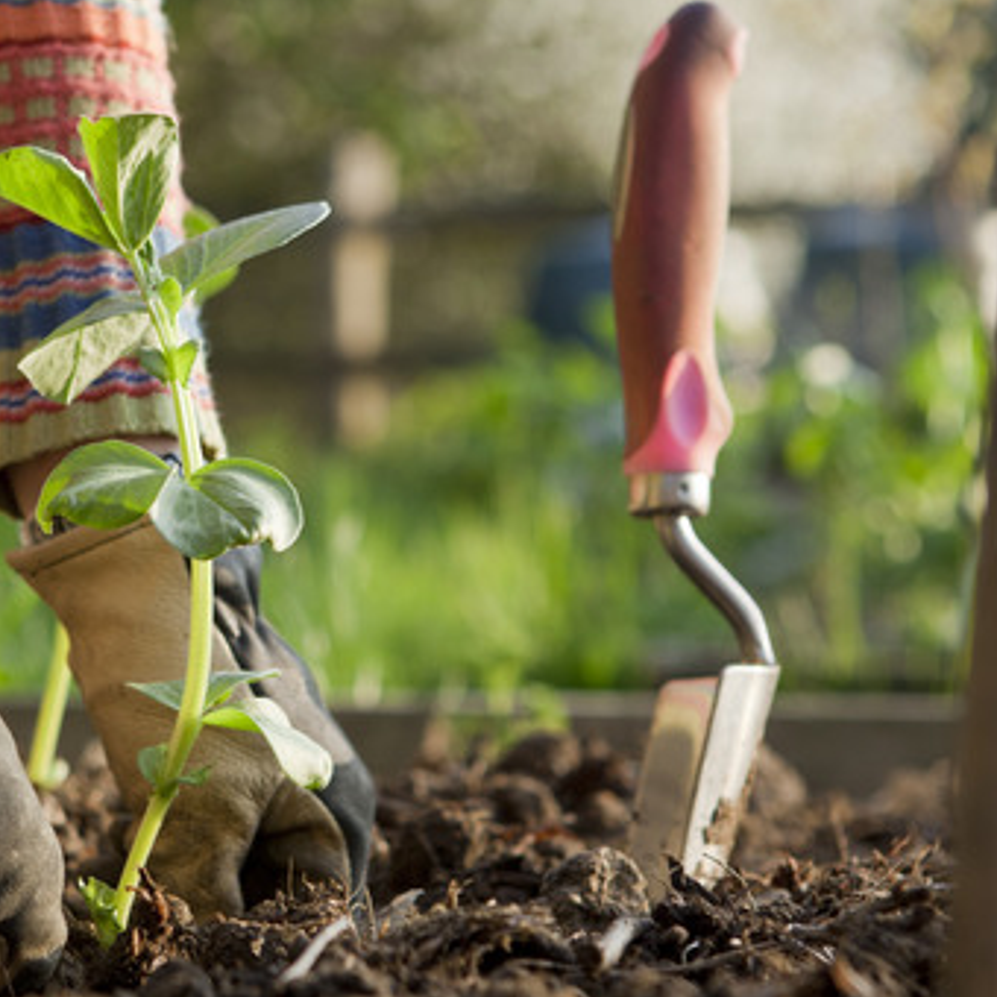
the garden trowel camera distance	816 mm
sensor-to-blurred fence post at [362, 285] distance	3936 mm
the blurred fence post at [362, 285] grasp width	82 mm
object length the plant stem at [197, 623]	178 mm
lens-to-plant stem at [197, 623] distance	724 mm
